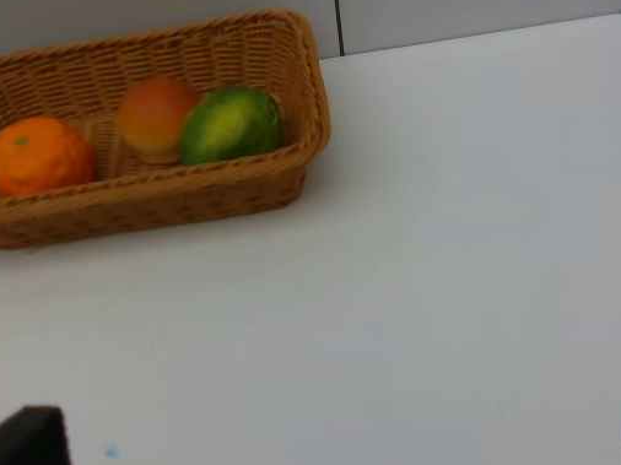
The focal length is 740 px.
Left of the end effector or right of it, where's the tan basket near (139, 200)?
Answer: left
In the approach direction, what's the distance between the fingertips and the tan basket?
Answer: 359 millimetres
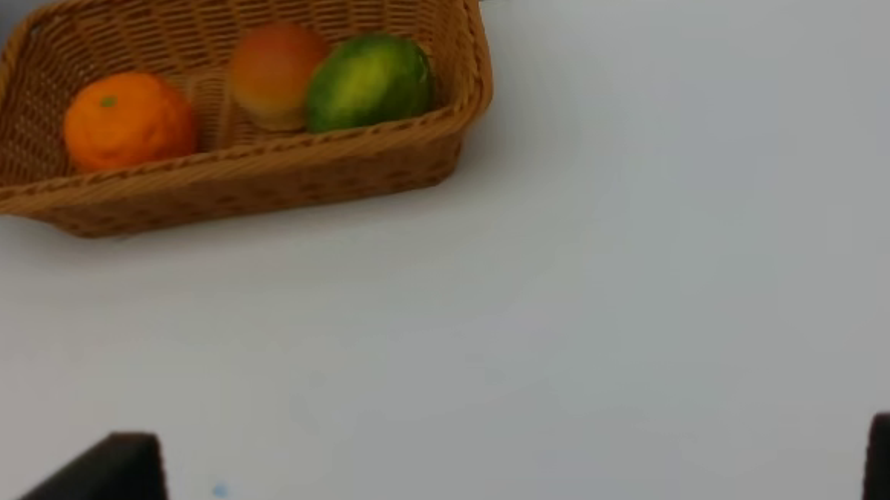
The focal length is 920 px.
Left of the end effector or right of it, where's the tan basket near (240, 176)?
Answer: left
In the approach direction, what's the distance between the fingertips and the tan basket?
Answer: 356 millimetres
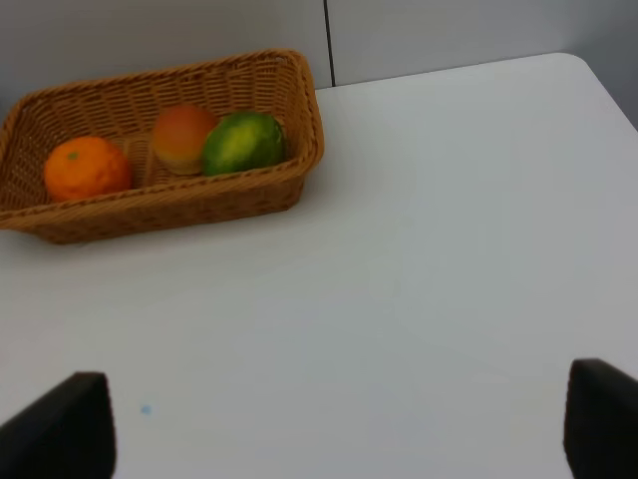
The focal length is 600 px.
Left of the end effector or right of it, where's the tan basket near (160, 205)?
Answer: left
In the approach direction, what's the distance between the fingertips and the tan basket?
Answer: 356 millimetres
